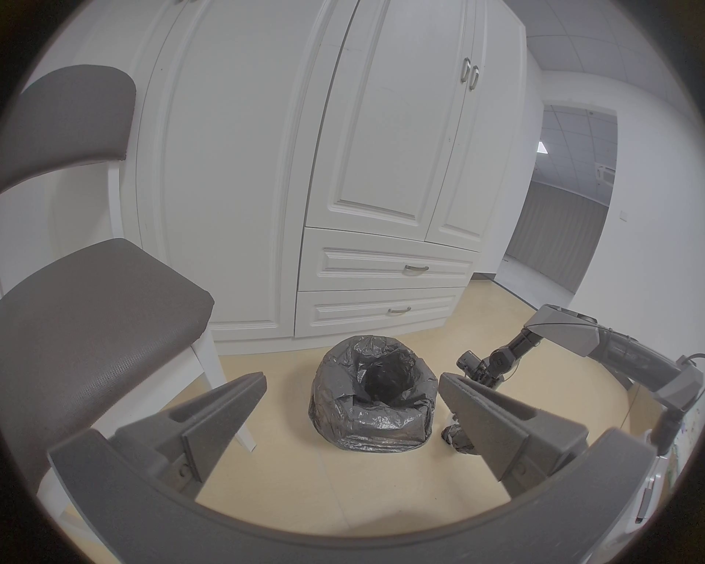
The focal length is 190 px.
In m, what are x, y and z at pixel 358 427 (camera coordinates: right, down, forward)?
(0.009, 0.234, 0.261)

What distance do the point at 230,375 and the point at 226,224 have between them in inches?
17.57

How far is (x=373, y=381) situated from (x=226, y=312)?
1.476 ft

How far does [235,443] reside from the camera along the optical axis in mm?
337

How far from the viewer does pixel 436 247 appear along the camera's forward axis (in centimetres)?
64.5

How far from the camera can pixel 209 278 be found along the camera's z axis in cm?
40.3

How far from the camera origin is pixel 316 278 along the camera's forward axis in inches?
20.66

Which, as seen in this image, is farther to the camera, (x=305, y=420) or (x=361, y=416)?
(x=305, y=420)

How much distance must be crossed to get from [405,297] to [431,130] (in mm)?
564

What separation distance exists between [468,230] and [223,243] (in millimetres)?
825

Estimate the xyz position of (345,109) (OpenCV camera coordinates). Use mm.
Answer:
(-15, -382, 331)

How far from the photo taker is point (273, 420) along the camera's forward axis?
1.361 ft

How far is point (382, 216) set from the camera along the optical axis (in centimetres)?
50.8

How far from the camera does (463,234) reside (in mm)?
673

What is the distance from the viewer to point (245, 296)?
1.530ft

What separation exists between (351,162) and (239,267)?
36.9 centimetres

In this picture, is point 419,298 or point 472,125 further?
point 419,298

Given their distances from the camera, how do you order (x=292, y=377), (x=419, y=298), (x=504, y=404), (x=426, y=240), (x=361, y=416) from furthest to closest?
1. (x=419, y=298)
2. (x=426, y=240)
3. (x=292, y=377)
4. (x=361, y=416)
5. (x=504, y=404)

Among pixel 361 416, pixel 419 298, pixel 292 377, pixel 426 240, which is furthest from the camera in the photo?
pixel 419 298

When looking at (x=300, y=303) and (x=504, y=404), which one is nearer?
(x=504, y=404)

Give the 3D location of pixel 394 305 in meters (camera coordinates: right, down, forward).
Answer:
(0.161, 0.089, 0.715)

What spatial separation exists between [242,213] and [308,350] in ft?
1.654

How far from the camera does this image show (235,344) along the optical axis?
533 mm
